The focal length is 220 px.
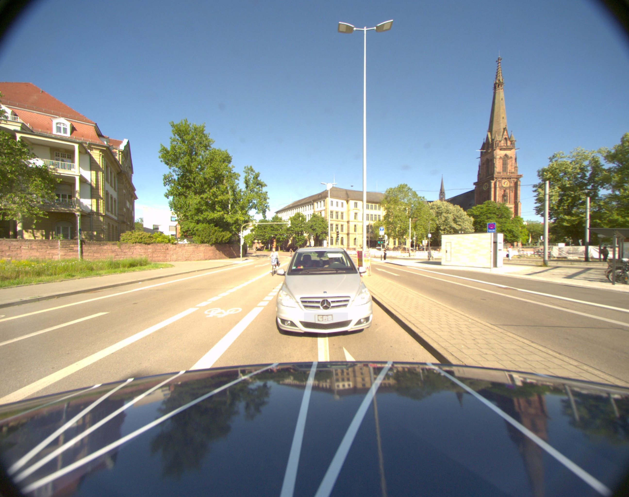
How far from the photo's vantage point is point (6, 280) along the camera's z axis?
10100 millimetres

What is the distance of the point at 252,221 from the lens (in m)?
36.2

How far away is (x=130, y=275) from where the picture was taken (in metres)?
13.7

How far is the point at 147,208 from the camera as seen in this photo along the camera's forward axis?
73.9m

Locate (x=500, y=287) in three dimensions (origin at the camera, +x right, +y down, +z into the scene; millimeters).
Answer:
(8164, 1607, 9735)

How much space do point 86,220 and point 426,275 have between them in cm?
4053

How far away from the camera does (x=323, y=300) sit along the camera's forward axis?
3.70 m

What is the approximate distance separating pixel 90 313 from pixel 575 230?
225 ft

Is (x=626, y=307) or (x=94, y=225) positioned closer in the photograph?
(x=626, y=307)

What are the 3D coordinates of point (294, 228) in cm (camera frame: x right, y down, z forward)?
(-741, -773, 7703)

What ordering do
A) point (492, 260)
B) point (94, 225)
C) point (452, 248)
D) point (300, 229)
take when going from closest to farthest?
point (492, 260) → point (452, 248) → point (94, 225) → point (300, 229)

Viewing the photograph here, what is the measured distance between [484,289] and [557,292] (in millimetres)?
2366

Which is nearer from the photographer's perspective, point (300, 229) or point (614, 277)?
point (614, 277)

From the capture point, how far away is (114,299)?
8240 mm

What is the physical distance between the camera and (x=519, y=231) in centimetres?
7493

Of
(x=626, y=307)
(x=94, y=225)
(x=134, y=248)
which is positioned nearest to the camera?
(x=626, y=307)

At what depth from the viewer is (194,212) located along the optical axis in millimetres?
31018

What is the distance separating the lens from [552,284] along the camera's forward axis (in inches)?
401

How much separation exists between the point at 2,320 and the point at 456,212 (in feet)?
252

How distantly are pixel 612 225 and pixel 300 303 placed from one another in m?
59.5

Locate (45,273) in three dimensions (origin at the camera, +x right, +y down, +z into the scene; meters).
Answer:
(-14.05, 1.18, 11.47)

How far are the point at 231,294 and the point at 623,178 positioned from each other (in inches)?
2337

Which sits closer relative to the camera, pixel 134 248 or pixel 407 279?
pixel 407 279
